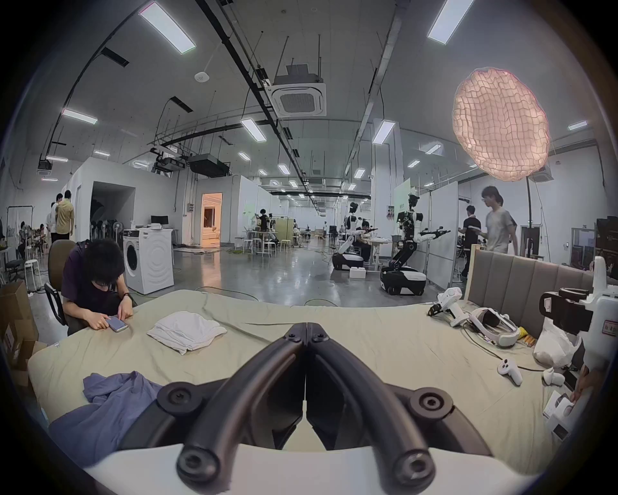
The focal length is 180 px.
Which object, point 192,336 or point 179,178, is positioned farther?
point 179,178

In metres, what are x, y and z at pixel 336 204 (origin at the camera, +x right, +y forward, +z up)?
(1.073, 6.964, 1.697)

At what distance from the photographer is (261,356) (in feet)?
0.238

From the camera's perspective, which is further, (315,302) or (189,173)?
(189,173)

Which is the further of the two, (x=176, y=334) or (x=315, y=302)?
(x=315, y=302)

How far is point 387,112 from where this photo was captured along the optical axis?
4.399 metres

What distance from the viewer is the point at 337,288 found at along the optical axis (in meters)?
2.779

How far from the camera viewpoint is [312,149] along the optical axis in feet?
22.734

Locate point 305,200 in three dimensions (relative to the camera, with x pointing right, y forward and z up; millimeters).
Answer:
(-154, 7142, 1916)

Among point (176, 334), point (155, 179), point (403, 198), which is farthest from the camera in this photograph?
point (155, 179)

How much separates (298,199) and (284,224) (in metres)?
1.212

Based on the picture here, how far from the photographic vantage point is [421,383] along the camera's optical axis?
359 mm

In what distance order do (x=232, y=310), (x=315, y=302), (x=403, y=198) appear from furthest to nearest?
(x=403, y=198), (x=315, y=302), (x=232, y=310)

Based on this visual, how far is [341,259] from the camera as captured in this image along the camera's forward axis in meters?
3.988

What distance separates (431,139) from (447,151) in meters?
0.934

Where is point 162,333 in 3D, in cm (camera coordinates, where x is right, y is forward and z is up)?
(-54.0, 47.8, -31.4)

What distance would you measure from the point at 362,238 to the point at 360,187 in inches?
153.13

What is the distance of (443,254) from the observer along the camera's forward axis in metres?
2.537

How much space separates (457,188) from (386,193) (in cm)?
367.7

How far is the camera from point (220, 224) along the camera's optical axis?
6.620 meters

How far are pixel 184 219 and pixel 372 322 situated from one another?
24.868 ft

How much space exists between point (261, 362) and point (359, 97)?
6012 mm

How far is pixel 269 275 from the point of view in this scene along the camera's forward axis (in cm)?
335.4
